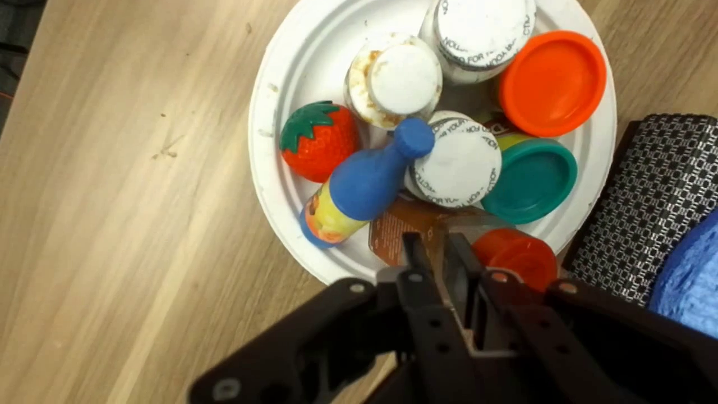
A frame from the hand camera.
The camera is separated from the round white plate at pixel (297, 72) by 23.4cm.
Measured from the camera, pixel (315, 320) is 10.4cm away.
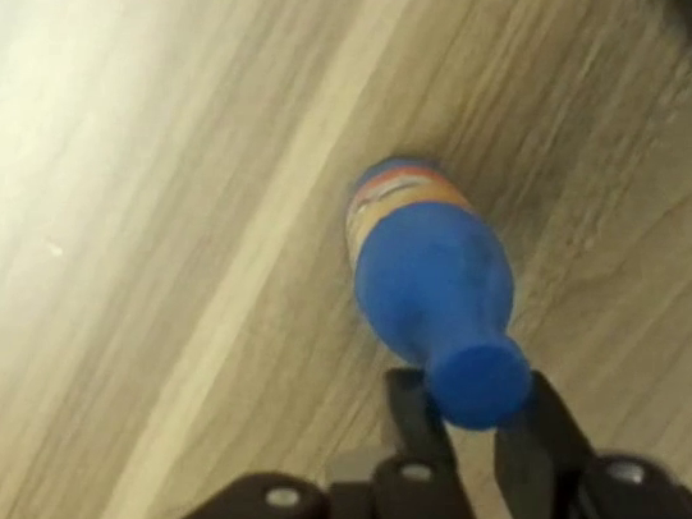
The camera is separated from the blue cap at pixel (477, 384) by 15.2cm.
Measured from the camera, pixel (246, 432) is 27.5cm away.
